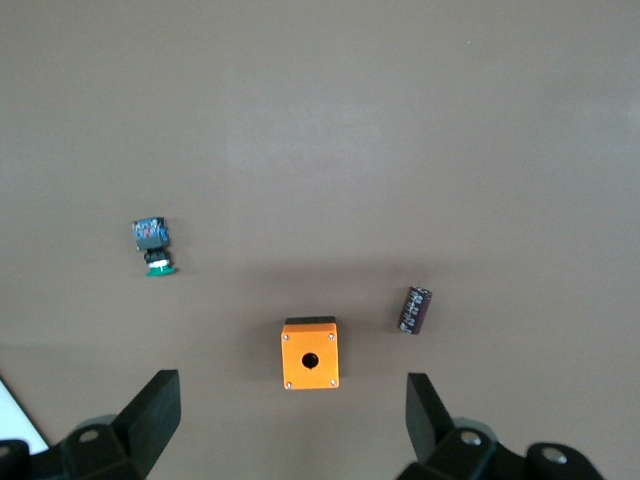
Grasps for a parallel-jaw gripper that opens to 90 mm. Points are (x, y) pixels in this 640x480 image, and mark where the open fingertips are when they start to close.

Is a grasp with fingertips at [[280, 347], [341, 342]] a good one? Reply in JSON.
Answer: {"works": true}

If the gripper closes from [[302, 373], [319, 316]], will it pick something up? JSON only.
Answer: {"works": false, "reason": "finger_hits_object"}

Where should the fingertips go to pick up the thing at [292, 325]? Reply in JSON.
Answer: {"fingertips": [[278, 352], [343, 349]]}

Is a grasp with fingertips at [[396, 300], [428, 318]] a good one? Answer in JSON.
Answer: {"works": true}

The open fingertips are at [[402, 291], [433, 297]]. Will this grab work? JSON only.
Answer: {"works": true}

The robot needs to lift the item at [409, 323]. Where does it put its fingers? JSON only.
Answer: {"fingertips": [[397, 303], [429, 312]]}

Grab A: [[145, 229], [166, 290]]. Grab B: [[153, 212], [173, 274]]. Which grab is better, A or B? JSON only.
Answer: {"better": "B", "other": "finger_hits_object"}

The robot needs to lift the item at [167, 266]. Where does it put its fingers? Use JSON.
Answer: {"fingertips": [[144, 215], [172, 274]]}

